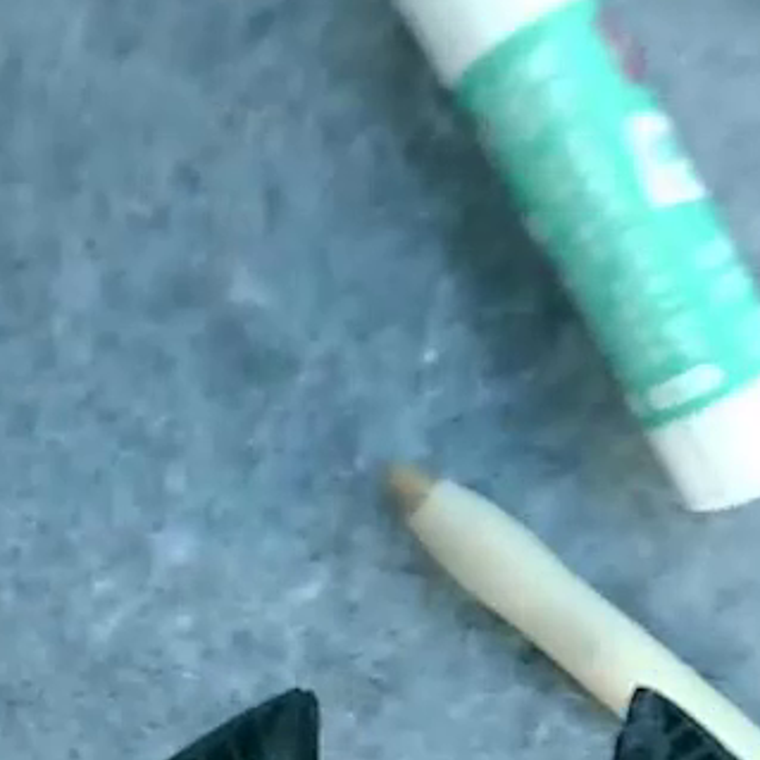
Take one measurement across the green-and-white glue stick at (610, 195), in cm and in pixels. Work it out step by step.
Actual size ≈ 1.9 cm
Opposite edges: (536, 238), (682, 154)
Size in the image = √((682 − 536)² + (238 − 154)²) = 168 px
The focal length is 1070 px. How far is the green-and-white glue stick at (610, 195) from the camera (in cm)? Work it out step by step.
Depth = focal length × actual size ÷ size in the image = 1070 × 1.9 ÷ 168 = 12.1 cm
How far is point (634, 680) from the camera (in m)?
0.138
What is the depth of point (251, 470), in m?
0.141
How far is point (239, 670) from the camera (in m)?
0.145
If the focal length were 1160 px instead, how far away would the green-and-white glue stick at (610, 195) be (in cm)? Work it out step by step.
Depth = focal length × actual size ÷ size in the image = 1160 × 1.9 ÷ 168 = 13.1 cm
